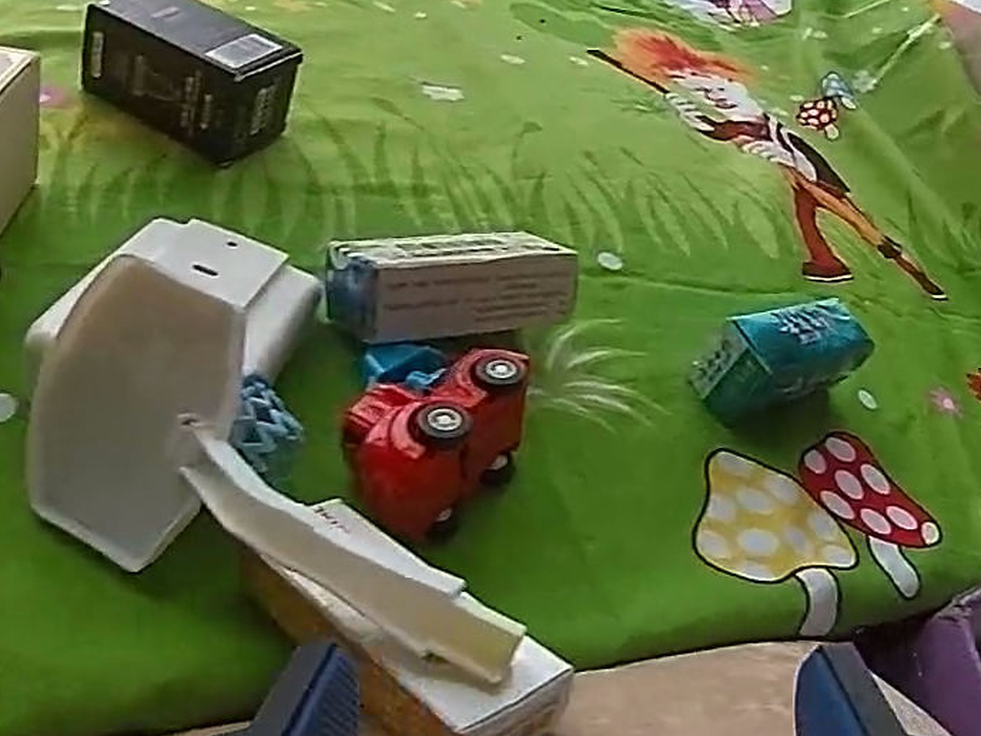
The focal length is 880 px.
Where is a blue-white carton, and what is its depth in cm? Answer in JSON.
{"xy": [452, 281], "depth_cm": 25.1}
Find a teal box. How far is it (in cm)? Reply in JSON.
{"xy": [780, 364], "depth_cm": 29.3}
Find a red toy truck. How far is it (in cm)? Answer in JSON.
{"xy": [438, 435], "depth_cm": 20.7}
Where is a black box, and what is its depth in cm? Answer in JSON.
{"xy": [191, 72], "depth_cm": 27.2}
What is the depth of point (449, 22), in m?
0.452
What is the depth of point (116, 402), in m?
0.181
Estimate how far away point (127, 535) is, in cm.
18.4
